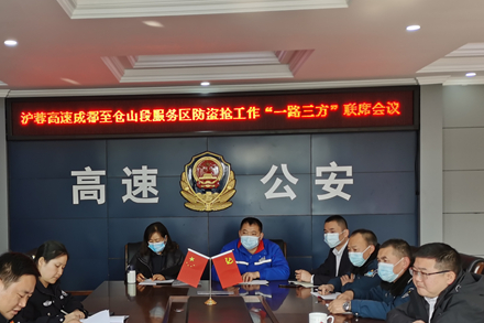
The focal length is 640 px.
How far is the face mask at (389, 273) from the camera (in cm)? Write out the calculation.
Opposite edges: (377, 273), (401, 273)
Physical size: about 13.7 cm
Size in pixels = 401 - 377 = 24 px
Depth = focal length * physical size / size in pixels = 640 * 13.7 / 24 = 365.3 cm
